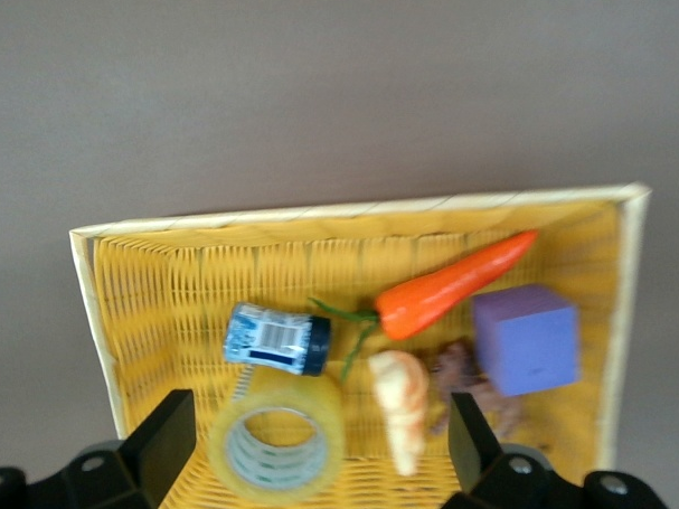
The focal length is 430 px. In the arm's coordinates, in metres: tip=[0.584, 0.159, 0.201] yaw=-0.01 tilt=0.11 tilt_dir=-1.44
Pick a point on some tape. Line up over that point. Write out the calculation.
Tape: at (276, 446)
Spot straight below the gripper: (335, 263)
Error right in the image ≈ -0.059 m
Error up in the image ≈ -0.181 m
Image right, in the arm's axes = (cos(yaw), sin(yaw)) = (cos(-0.01), sin(-0.01)) = (1.000, -0.010)
Image up, in the arm's axes = (-sin(yaw), cos(yaw)) = (0.010, 1.000)
Move = error right * image right + error up * image up = -0.059 * (1.000, -0.010) + (-0.181) * (0.010, 1.000) = (-0.061, -0.180) m
Target = tip + move = (0.584, 0.159) + (-0.061, -0.180) = (0.523, -0.021) m
Distance to move = sqrt((-0.061)^2 + (-0.180)^2) = 0.190 m
Lined up before the move (within 0.02 m)? 0.190 >= 0.02, so no
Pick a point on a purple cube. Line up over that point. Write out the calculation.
Purple cube: at (528, 338)
Spot straight below the gripper: (335, 263)
Error right in the image ≈ 0.141 m
Error up in the image ≈ -0.045 m
Image right, in the arm's axes = (cos(yaw), sin(yaw)) = (cos(-0.01), sin(-0.01)) = (1.000, -0.010)
Image up, in the arm's axes = (-sin(yaw), cos(yaw)) = (0.010, 1.000)
Move = error right * image right + error up * image up = 0.141 * (1.000, -0.010) + (-0.045) * (0.010, 1.000) = (0.141, -0.046) m
Target = tip + move = (0.584, 0.159) + (0.141, -0.046) = (0.725, 0.113) m
Distance to move = sqrt(0.141^2 + (-0.046)^2) = 0.148 m
Lined up before the move (within 0.02 m)? 0.148 >= 0.02, so no
